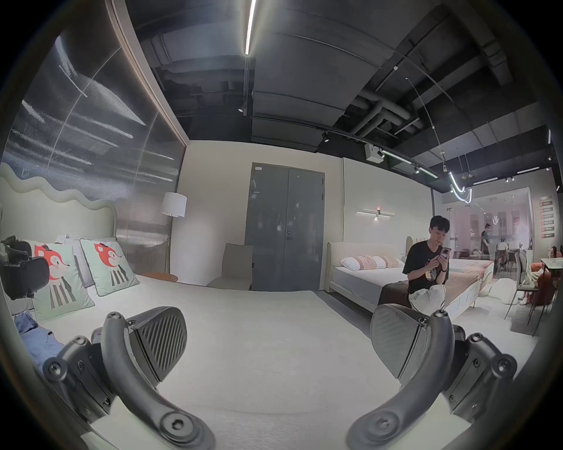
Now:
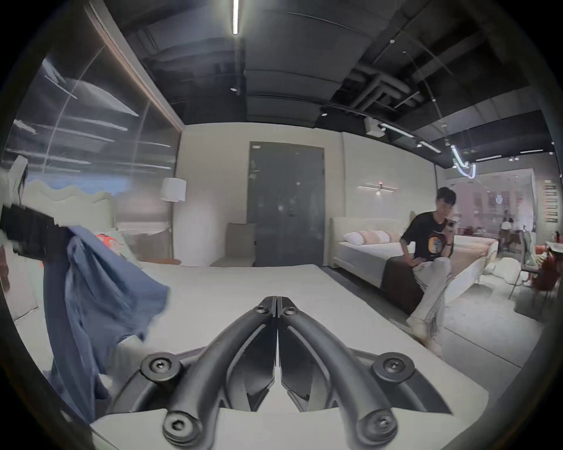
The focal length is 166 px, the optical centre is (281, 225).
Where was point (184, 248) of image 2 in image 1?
[181, 264]
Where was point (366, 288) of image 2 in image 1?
[362, 314]
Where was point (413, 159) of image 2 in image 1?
[410, 185]
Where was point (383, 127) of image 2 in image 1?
[382, 154]
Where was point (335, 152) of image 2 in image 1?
[335, 177]
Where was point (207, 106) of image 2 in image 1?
[213, 123]
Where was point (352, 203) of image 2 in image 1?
[349, 228]
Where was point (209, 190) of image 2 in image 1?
[209, 208]
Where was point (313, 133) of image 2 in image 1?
[315, 157]
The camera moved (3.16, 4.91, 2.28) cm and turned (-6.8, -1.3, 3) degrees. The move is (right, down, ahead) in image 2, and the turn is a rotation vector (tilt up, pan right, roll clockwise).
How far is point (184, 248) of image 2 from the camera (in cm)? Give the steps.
Match in image 1: (181, 264)
Lens distortion: too large to triangulate
Depth by eye ≈ 262.0 cm
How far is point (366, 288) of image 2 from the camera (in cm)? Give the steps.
Match in image 1: (362, 314)
Lens distortion: too large to triangulate
Depth by eye ≈ 192.5 cm
